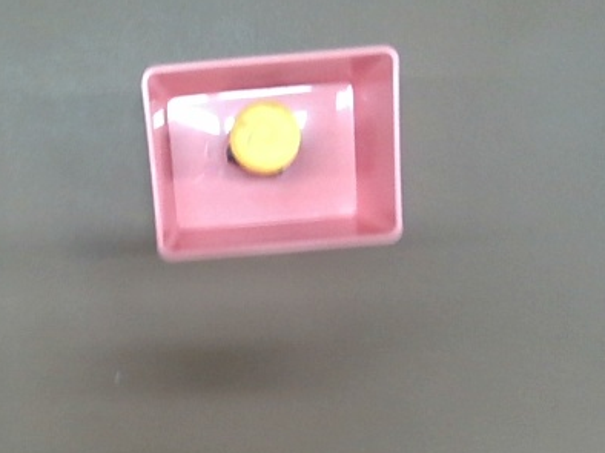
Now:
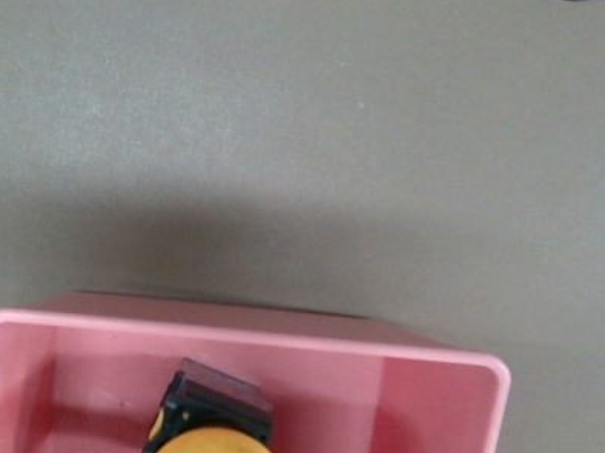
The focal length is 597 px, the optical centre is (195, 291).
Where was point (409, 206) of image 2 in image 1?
[346, 7]
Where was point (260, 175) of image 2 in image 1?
[258, 6]
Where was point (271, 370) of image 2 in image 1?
hidden
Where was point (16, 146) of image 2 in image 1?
[124, 17]
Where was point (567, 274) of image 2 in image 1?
[449, 28]
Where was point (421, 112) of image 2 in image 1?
out of view
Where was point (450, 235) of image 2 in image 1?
[374, 19]
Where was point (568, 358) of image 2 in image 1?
[461, 80]
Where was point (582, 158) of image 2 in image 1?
out of view
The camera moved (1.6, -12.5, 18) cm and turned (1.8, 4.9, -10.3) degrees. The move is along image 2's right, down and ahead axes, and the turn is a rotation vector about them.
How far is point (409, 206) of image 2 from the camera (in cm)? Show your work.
Same point in image 1: (346, 7)
Lens distortion: small
Corrected for the turn = (346, 7) rotated by (-1.8, -4.9, 10.3) degrees = (336, 61)
Disparity in y = 61 − 206 = -145 px
Pixels from centre = 61 − 291 = -230 px
Depth = (focal length × move down − pixels from centre × move ahead) ÷ disparity = (597 × (-12.5) − (-230) × 18) ÷ (-145) = (-7462.5 − (-4140)) ÷ (-145) = -3322.5 ÷ (-145) = 22.9 cm
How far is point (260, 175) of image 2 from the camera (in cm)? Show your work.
Same point in image 1: (258, 6)
Lens distortion: small
Corrected for the turn = (258, 6) rotated by (-1.8, -4.9, 10.3) degrees = (254, 42)
Disparity in y = 42 − 175 = -133 px
Pixels from centre = 42 − 291 = -249 px
Depth = (focal length × move down − pixels from centre × move ahead) ÷ disparity = (597 × (-12.5) − (-249) × 18) ÷ (-133) = (-7462.5 − (-4482)) ÷ (-133) = -2980.5 ÷ (-133) = 22.4 cm
